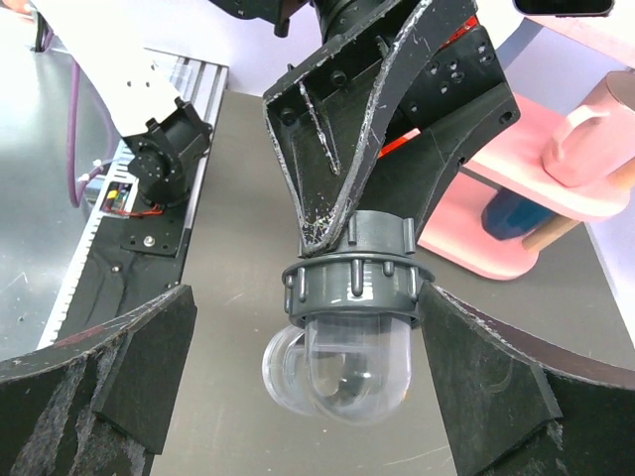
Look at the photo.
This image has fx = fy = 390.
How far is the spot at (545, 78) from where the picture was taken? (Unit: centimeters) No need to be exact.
67 centimeters
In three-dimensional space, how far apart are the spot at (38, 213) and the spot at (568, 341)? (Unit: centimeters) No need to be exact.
78 centimeters
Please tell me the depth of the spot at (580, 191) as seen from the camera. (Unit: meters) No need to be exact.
0.47 meters
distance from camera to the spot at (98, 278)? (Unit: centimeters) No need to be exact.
47 centimeters
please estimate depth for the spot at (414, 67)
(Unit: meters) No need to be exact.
0.16 meters
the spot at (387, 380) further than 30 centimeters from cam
No
